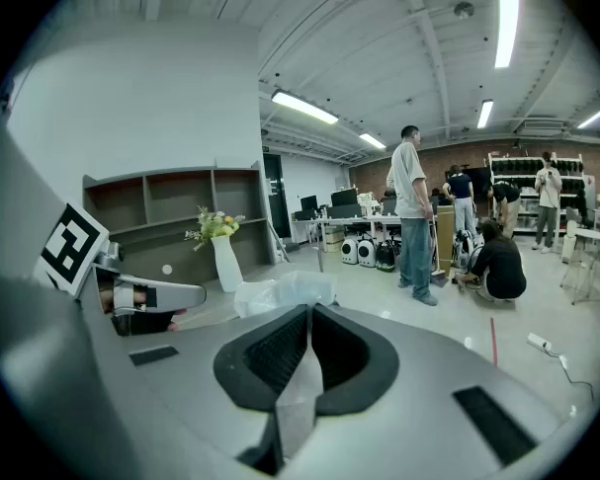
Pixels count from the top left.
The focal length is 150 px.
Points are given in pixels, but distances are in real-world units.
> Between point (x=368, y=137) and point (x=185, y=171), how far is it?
3.87 meters
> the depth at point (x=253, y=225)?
0.91 meters
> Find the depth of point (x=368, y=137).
2.94 meters
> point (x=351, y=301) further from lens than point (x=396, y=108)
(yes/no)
no
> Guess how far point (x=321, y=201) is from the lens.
4.91 meters
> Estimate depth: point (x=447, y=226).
1.30 meters
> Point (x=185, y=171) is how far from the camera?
0.56 meters
